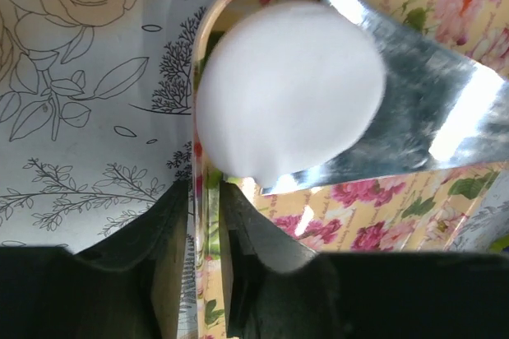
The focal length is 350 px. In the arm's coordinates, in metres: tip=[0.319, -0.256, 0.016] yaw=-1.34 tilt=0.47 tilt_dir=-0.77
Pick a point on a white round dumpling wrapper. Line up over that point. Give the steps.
White round dumpling wrapper: at (290, 91)
Spot straight below the gripper: (198, 185)
Gap right in the image: about 0.018 m
Gap up in the image: about 0.054 m
Image right, in the arm's axes = (cos(yaw), sin(yaw)) = (cos(-1.34), sin(-1.34)) = (0.229, -0.973)
Image up, in the arm's axes = (-sin(yaw), cos(yaw)) = (0.973, 0.229)
Move = gap right * image right + gap up * image up = 0.018 * (0.229, -0.973) + 0.054 * (0.973, 0.229) = (0.057, -0.005) m
Target = tip + move = (0.319, -0.256) + (0.057, -0.005) = (0.376, -0.261) m
Distance to move = sqrt(0.057^2 + (-0.005)^2) = 0.057 m
Lined up to begin with (within 0.02 m)? 0.057 >= 0.02, so no
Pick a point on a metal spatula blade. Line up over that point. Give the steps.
Metal spatula blade: at (457, 118)
Spot straight below the gripper: (198, 185)
Gap right in the image: about 0.090 m
Gap up in the image: about 0.033 m
Image right, in the arm's axes = (cos(yaw), sin(yaw)) = (cos(-1.34), sin(-1.34)) = (0.229, -0.973)
Image up, in the arm's axes = (-sin(yaw), cos(yaw)) = (0.973, 0.229)
Move = gap right * image right + gap up * image up = 0.090 * (0.229, -0.973) + 0.033 * (0.973, 0.229) = (0.053, -0.080) m
Target = tip + move = (0.319, -0.256) + (0.053, -0.080) = (0.372, -0.336) m
Distance to move = sqrt(0.053^2 + (-0.080)^2) = 0.096 m
Lined up to begin with (within 0.02 m)? 0.096 >= 0.02, so no
